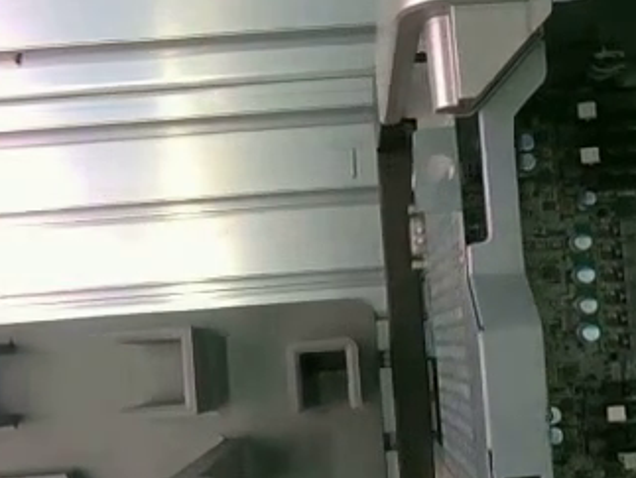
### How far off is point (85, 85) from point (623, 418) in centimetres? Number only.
29.5

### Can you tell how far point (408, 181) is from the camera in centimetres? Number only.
35.6

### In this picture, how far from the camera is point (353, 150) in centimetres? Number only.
38.3

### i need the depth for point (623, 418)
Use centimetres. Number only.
32.2

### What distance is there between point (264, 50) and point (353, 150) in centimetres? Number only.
6.6

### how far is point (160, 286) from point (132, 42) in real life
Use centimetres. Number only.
12.0

